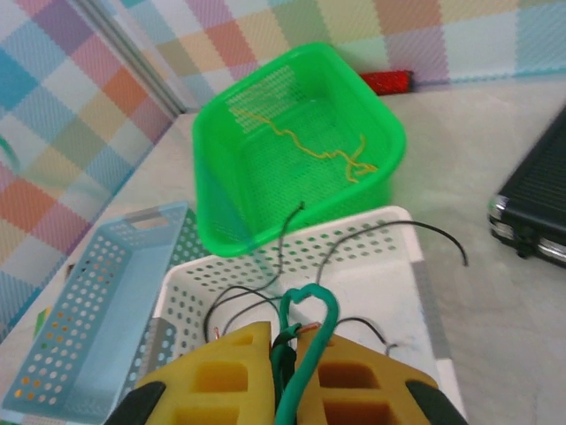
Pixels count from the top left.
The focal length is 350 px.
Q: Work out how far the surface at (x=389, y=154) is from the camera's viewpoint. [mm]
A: approximately 362 mm
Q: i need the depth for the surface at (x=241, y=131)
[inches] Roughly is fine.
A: approximately 26 in
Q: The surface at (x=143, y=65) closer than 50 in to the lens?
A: yep
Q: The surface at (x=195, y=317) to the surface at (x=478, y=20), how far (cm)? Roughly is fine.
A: approximately 54 cm
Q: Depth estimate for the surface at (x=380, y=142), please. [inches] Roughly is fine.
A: approximately 17 in
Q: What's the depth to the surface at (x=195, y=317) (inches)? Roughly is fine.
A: approximately 17 in
